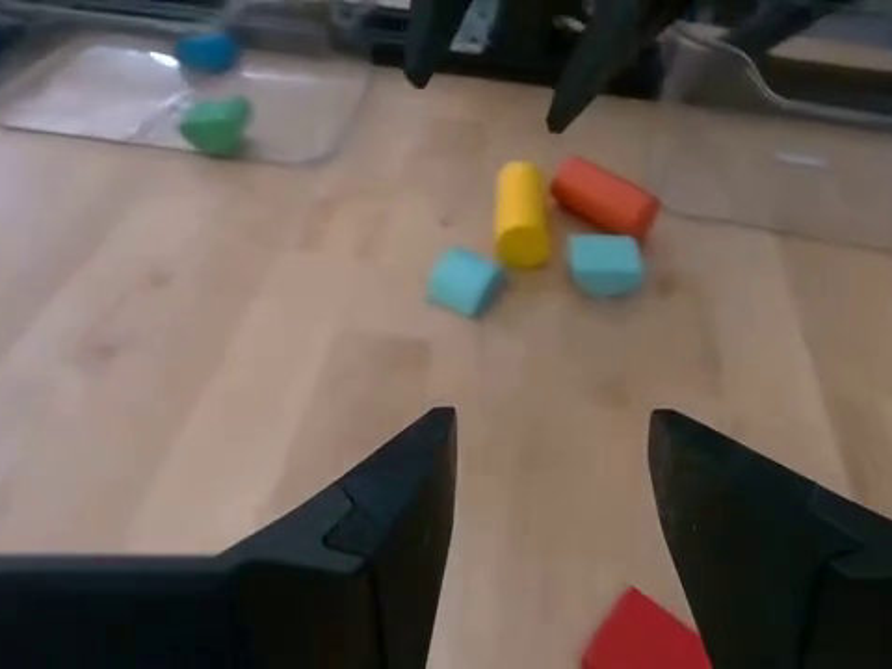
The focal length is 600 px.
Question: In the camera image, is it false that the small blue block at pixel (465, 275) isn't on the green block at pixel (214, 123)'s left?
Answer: no

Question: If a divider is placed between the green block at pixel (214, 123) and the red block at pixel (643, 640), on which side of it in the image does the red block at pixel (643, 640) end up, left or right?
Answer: right

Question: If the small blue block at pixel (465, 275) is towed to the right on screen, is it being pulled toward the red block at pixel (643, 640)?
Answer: yes

